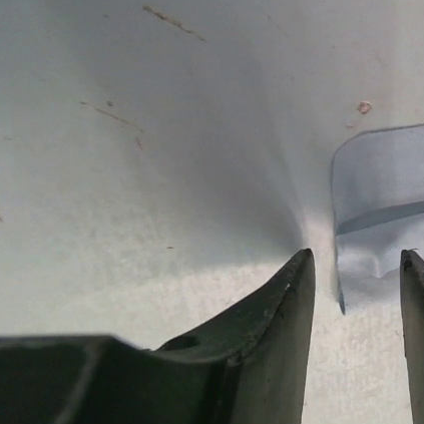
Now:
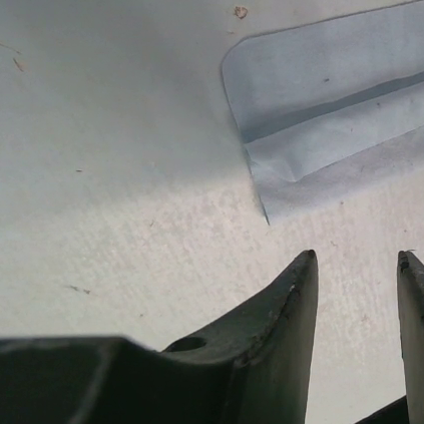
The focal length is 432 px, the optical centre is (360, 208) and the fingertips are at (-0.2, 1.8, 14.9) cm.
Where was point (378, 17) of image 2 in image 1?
out of view
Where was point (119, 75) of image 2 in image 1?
[233, 160]
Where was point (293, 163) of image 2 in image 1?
[381, 259]
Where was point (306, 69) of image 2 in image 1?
[413, 167]
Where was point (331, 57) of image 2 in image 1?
out of view
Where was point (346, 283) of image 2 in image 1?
[398, 370]
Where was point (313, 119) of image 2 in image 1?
[409, 217]
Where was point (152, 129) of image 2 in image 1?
[252, 213]
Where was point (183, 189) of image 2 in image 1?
[267, 273]
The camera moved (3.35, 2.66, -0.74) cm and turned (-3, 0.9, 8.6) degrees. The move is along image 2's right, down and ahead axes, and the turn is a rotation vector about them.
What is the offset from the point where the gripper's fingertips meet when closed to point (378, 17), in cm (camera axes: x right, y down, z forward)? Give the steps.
In image 1: out of view, so can't triangulate
Depth ~ 16.4 cm
Right of the camera = (x - centre x) * depth / focal length = (378 - 360) * 16.4 / 432 = 0.7 cm
Down from the camera = (y - centre y) * depth / focal length = (17 - 208) * 16.4 / 432 = -7.3 cm
Offset = (right, down, depth) - fingertips = (0.7, -7.3, 16.4) - (-0.2, 1.8, 14.9) = (0.9, -9.1, 1.5) cm
Between the fingers? no
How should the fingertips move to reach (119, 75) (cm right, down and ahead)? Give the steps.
In image 1: (233, 160)
Lens distortion: small
Corrected for the turn = (233, 160) rotated by (3, -0.9, -8.6) degrees = (217, 157)
Disparity in x = 217 - 119 = 98 px
Pixels from centre = 217 - 360 = -143 px
Depth = (focal length * move right - pixels from centre * move ahead) / disparity = (432 * 3.35 - (-143) * (-0.74)) / 98 = (1447.2 - 105.82) / 98 = 1341.38 / 98 = 13.7 cm
Right of the camera = (x - centre x) * depth / focal length = (119 - 360) * 13.7 / 432 = -7.6 cm
Down from the camera = (y - centre y) * depth / focal length = (75 - 208) * 13.7 / 432 = -4.2 cm
Offset = (right, down, depth) - fingertips = (-7.6, -4.2, 13.7) - (-0.2, 1.8, 14.9) = (-7.4, -6.0, -1.2) cm
Between the fingers? no
